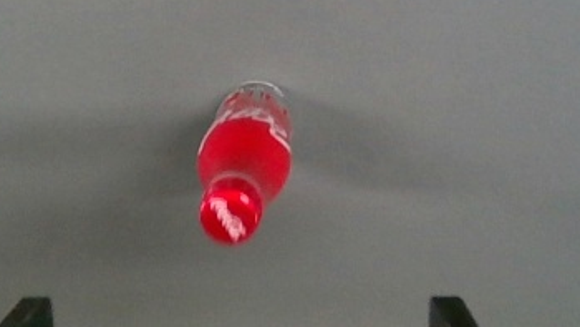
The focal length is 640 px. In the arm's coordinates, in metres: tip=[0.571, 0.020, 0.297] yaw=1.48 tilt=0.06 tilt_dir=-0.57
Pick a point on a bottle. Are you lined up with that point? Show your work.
Bottle: pixel (246, 155)
Spot straight below the gripper: (267, 124)
Gap right in the picture ~ -0.009 m
Gap up in the picture ~ -0.007 m
Picture right, in the arm's axes = (cos(yaw), sin(yaw)) = (cos(1.48), sin(1.48)) = (0.091, 0.996)
Picture up, in the arm's axes = (-sin(yaw), cos(yaw)) = (-0.996, 0.091)
Move = gap right * picture right + gap up * picture up = -0.009 * (0.091, 0.996) + (-0.007) * (-0.996, 0.091) = (0.006, -0.010) m
Goal = tip + move = (0.571, 0.020) + (0.006, -0.010) = (0.577, 0.010) m
Distance to move = sqrt(0.006**2 + (-0.010)**2) = 0.012 m
Lined up (within 0.02 m)? 0.012 < 0.02, so yes
